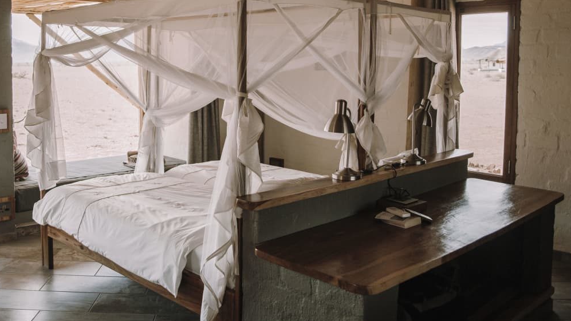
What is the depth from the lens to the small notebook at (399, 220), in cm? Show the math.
Opposite edges: (374, 216), (420, 224)
Physical size across the line of sight ≈ 24.0 cm
Apparent size = sqrt((420 - 374)^2 + (224 - 216)^2) = 47 px
Focal length ≈ 530 px
Distance from the camera = focal length * physical size / apparent size = 530 * 24.0 / 47 = 270.6 cm
